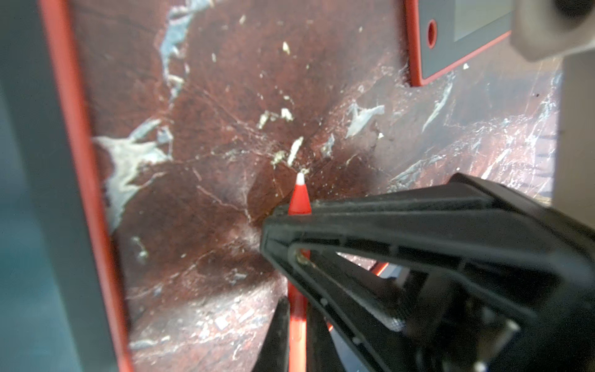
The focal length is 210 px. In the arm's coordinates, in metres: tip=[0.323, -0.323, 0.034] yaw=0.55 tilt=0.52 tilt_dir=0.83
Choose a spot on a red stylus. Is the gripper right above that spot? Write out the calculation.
Red stylus: at (299, 196)
Where the gripper would land: (297, 303)
Error right in the image ≈ 0.002 m
Error up in the image ≈ 0.049 m
Image right, in the arm's axes = (cos(yaw), sin(yaw)) = (cos(0.55), sin(0.55)) = (0.853, 0.523)
Image up, in the arm's axes = (-sin(yaw), cos(yaw)) = (-0.523, 0.853)
Move = error right × image right + error up × image up = 0.002 × (0.853, 0.523) + 0.049 × (-0.523, 0.853) = (-0.024, 0.043) m
New position = tip + move = (0.323, -0.323) + (-0.024, 0.043) = (0.299, -0.280) m
Distance to move = √((-0.024)² + 0.043²) = 0.049 m
Lined up (within 0.02 m)? 0.049 ≥ 0.02, so no
